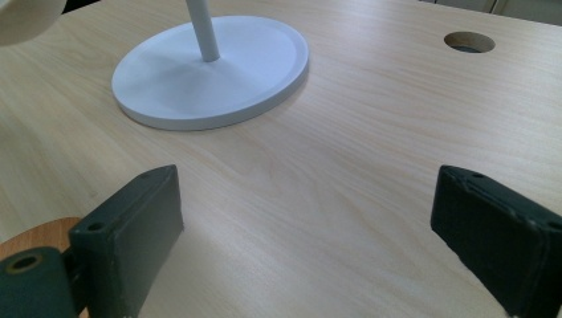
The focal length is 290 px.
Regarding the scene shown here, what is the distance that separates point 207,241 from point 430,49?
0.30 meters

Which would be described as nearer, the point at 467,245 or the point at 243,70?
the point at 467,245

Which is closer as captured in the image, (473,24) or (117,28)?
(473,24)

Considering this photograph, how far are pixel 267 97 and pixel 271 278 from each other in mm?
153

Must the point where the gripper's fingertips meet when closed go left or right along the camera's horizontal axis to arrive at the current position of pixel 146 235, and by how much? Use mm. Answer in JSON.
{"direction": "left", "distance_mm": 42}

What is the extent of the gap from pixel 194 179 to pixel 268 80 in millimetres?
120

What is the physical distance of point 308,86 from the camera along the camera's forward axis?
11.02 inches

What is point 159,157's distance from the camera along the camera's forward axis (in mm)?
231

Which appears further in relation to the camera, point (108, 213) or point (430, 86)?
point (430, 86)

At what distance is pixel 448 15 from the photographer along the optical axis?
359 mm

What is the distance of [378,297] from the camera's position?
0.15 metres

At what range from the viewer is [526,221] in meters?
0.06

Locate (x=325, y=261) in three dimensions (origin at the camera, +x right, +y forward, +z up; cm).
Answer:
(2.6, 16.5, -5.9)

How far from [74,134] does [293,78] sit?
206 millimetres

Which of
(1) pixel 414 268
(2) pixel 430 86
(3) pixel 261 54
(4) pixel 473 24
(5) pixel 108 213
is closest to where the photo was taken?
(5) pixel 108 213

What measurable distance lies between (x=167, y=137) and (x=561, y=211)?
0.28 m

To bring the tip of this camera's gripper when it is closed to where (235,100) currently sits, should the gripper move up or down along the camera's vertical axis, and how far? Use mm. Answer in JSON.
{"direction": "up", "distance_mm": 59}

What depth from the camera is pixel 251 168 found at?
0.706 ft

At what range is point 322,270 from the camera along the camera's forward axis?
0.530 feet

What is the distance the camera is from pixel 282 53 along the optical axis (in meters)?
0.30

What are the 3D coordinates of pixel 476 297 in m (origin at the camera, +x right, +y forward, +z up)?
(0.101, 0.147, -0.071)

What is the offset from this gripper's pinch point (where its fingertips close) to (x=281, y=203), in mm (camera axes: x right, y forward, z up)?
(-8, 81, -23)

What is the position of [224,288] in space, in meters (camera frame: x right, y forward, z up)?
(-0.031, 0.159, -0.072)

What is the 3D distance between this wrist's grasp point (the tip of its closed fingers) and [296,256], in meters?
0.07

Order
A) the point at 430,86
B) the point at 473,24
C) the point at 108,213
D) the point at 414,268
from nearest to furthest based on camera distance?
the point at 108,213, the point at 414,268, the point at 430,86, the point at 473,24

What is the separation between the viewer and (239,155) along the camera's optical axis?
0.739ft

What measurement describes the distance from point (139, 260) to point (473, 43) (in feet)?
1.26
